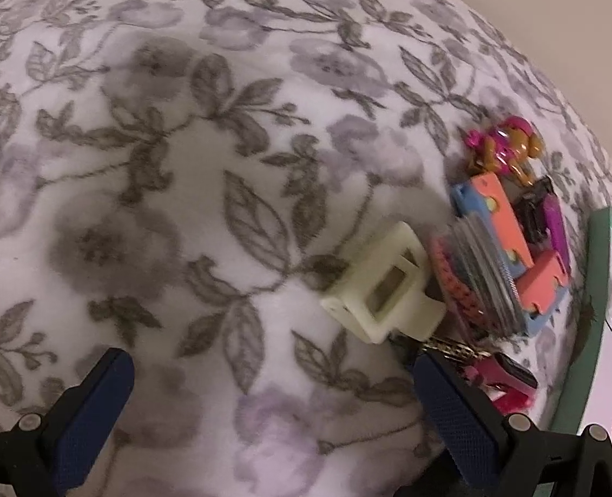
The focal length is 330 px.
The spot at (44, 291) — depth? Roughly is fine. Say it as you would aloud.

One hundred thirty-one millimetres

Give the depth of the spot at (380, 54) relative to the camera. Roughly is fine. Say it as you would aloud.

Two hundred thirty-one millimetres

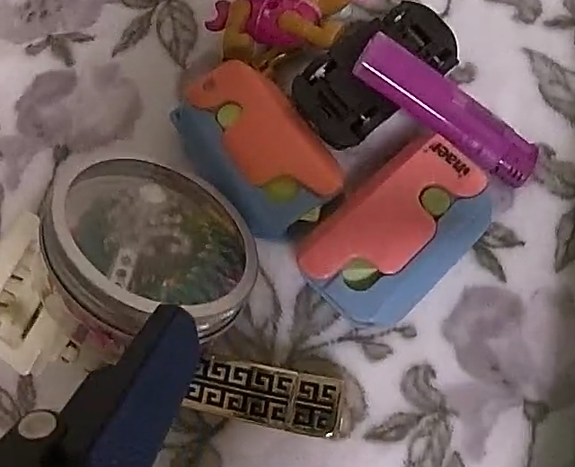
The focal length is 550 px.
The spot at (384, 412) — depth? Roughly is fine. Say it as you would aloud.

One hundred eighty-two millimetres

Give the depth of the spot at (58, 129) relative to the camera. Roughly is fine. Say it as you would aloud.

Two hundred thirty millimetres

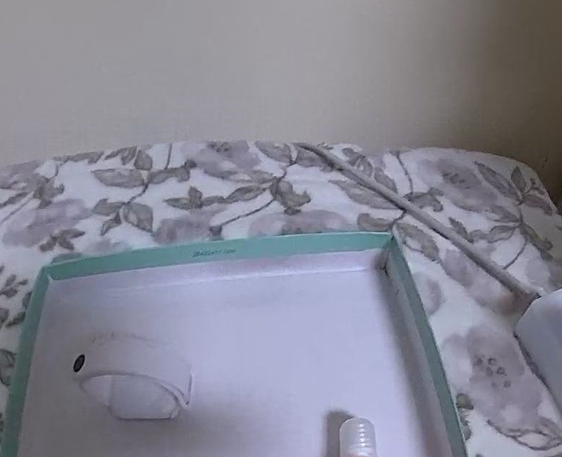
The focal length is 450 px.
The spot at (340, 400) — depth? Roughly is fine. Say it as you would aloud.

Two hundred twenty-nine millimetres

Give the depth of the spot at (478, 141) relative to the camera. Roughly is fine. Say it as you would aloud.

Four hundred thirty-nine millimetres

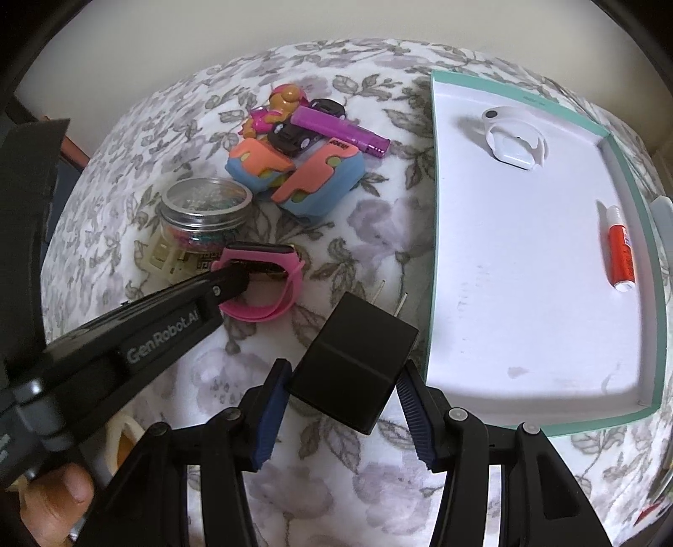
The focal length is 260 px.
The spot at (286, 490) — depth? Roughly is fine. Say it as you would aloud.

One hundred thirty-six millimetres

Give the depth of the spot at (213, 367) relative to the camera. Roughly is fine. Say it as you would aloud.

One hundred sixty-seven millimetres

